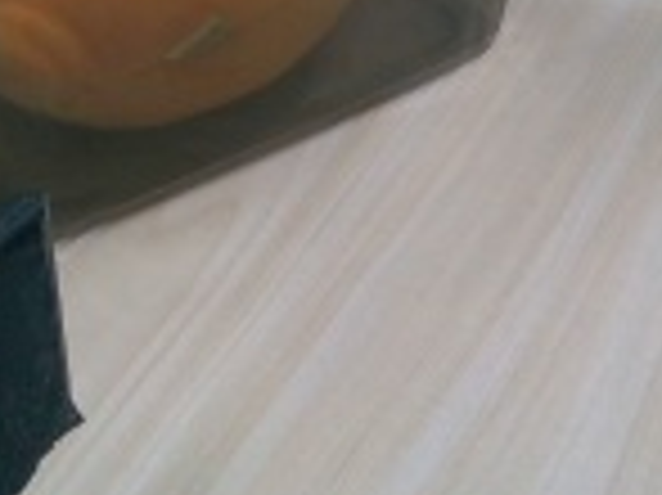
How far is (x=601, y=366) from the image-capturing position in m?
0.25

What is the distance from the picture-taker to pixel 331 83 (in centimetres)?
30.7

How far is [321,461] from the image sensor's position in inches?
9.33

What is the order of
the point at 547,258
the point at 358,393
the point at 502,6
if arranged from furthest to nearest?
the point at 502,6, the point at 547,258, the point at 358,393

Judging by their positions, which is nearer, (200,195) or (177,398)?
(177,398)

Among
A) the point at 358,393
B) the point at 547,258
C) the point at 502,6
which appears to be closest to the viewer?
the point at 358,393

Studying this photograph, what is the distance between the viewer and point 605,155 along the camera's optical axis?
1.011 feet

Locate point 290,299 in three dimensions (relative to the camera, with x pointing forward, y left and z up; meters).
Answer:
(0.271, 0.010, -0.014)

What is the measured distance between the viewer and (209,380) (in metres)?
0.25

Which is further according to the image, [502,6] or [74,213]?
[502,6]

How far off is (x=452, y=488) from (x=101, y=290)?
0.363ft

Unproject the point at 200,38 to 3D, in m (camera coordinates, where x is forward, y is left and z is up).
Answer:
(0.266, 0.035, 0.057)

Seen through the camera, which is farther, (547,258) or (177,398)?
(547,258)

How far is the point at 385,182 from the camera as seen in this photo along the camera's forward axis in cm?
30.2

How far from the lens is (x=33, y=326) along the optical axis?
90mm

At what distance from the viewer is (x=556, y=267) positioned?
0.28m

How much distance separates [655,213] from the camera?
0.29 m

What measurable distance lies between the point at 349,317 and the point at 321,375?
2.0cm

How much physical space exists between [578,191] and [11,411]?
0.777 feet

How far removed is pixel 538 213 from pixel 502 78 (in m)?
0.07

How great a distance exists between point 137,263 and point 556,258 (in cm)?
11.8

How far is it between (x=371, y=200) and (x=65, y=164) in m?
0.09

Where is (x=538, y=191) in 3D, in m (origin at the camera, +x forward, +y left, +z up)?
(0.298, -0.065, 0.018)
